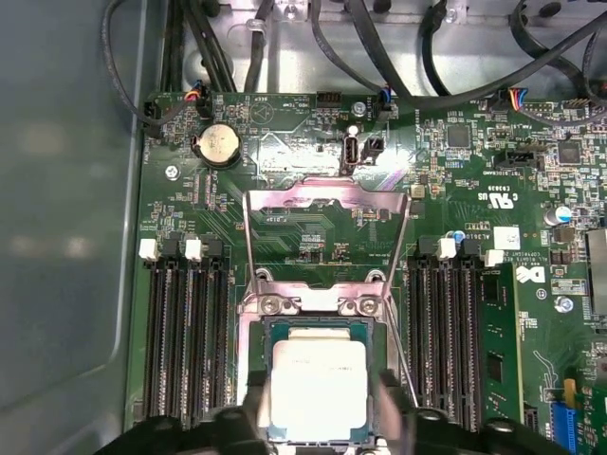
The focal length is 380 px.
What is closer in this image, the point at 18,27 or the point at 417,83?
the point at 18,27

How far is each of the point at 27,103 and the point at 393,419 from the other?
0.151 meters

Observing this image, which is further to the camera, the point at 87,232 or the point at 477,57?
the point at 477,57

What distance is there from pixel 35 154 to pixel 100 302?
0.068 m

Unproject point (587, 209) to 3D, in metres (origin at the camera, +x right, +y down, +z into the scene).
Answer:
(0.146, -0.011, 0.190)

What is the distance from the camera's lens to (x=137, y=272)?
0.594ft

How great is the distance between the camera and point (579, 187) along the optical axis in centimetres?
19.2

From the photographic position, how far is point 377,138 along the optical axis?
0.183m

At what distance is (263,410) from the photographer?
130 mm

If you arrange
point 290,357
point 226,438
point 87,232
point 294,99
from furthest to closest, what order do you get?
point 294,99 → point 290,357 → point 87,232 → point 226,438

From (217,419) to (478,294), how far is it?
13.1cm

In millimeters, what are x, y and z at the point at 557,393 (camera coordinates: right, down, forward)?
(122, 78, 178)

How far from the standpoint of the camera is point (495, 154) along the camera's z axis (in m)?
0.194

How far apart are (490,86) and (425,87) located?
1.40 inches

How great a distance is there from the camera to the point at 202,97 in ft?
0.588

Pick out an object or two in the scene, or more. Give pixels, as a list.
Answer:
- cpu cover (327,197)

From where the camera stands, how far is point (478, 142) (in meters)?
0.194

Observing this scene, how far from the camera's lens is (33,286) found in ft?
0.385
